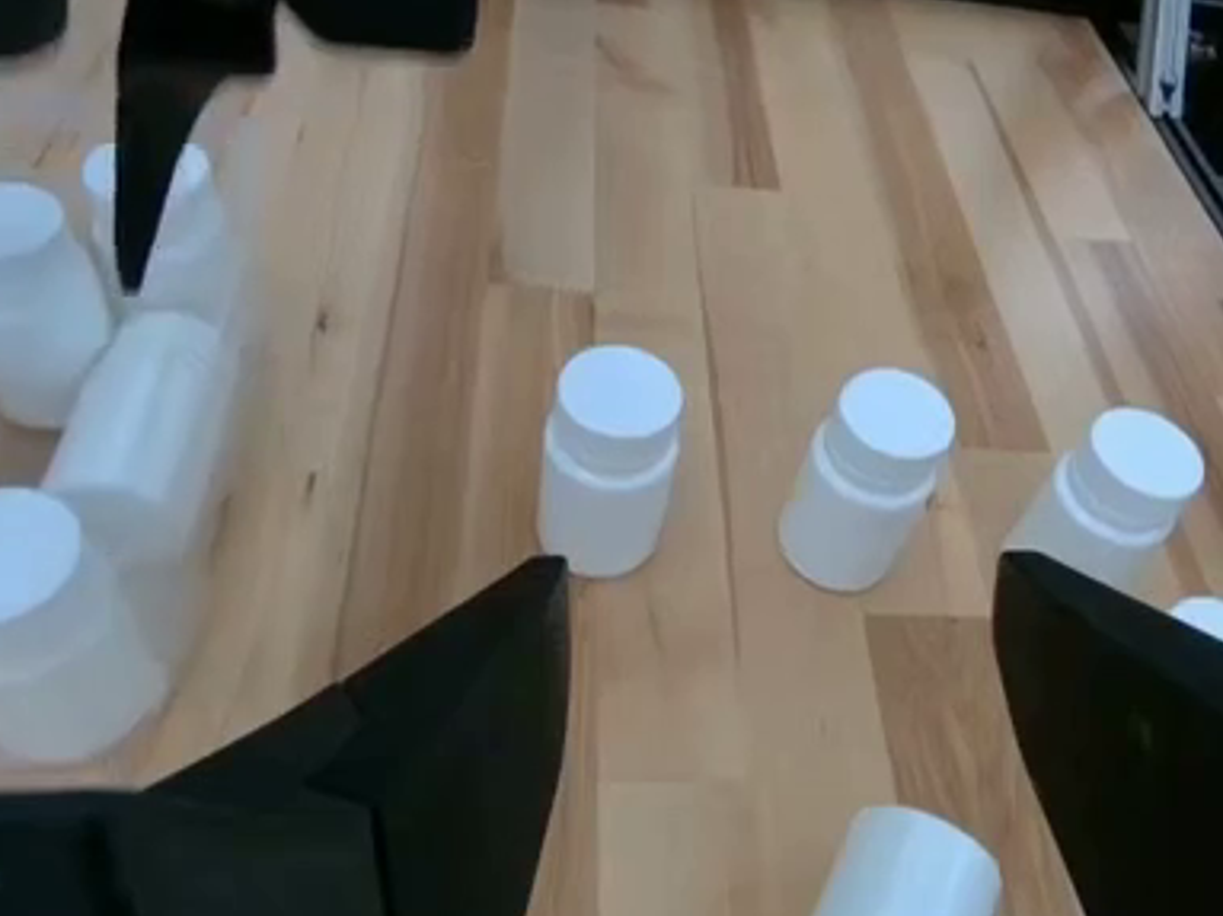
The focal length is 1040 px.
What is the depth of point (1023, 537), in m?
0.35
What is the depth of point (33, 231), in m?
0.29
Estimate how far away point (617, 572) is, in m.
0.33
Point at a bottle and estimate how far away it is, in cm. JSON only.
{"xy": [879, 445], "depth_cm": 29.6}
